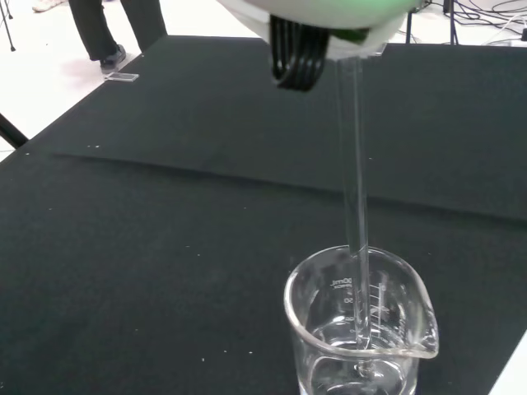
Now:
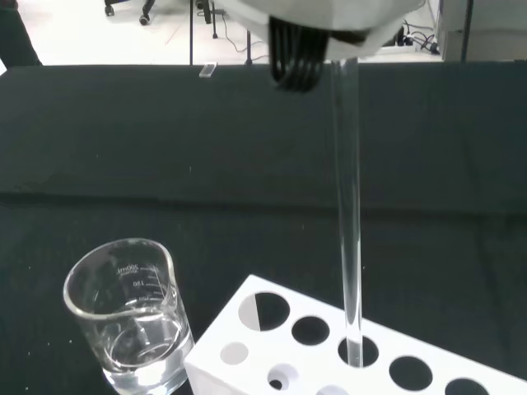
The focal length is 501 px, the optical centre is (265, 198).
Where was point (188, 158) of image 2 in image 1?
[363, 147]
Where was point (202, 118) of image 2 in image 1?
[375, 101]
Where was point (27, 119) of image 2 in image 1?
[183, 91]
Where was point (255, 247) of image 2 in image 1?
[465, 265]
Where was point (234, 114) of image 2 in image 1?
[412, 100]
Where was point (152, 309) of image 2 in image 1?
[404, 347]
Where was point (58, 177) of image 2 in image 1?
[220, 155]
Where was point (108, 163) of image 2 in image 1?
[272, 145]
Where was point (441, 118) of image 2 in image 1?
out of view
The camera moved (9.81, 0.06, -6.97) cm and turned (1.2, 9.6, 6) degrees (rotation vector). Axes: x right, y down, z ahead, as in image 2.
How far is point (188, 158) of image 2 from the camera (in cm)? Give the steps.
In image 1: (363, 147)
Lens distortion: small
Corrected for the turn = (363, 147) rotated by (-1.2, -9.6, -6) degrees = (273, 153)
Disparity in x = 273 - 188 = 85 px
Pixels from centre = 273 - 265 = 8 px
Depth = (focal length · move right - pixels from centre · move ahead) / disparity = (501 · 9.81 - 8 · (-6.97)) / 85 = (4914.81 - (-55.76)) / 85 = 4970.57 / 85 = 58.5 cm
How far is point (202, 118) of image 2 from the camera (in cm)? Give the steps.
In image 1: (375, 101)
Lens distortion: small
Corrected for the turn = (375, 101) rotated by (-1.2, -9.6, -6) degrees = (279, 107)
Disparity in x = 279 - 202 = 77 px
Pixels from centre = 279 - 265 = 14 px
Depth = (focal length · move right - pixels from centre · move ahead) / disparity = (501 · 9.81 - 14 · (-6.97)) / 77 = (4914.81 - (-97.58)) / 77 = 5012.39 / 77 = 65.1 cm
